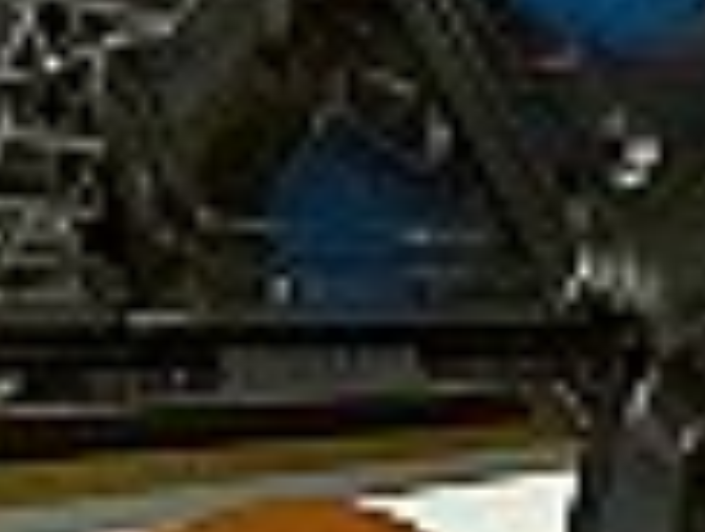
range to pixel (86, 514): 422 millimetres
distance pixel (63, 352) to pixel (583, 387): 323 millimetres
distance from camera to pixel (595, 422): 581 millimetres
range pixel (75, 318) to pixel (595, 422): 296 millimetres
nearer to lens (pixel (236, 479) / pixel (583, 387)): pixel (236, 479)
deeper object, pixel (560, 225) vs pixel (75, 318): pixel (560, 225)
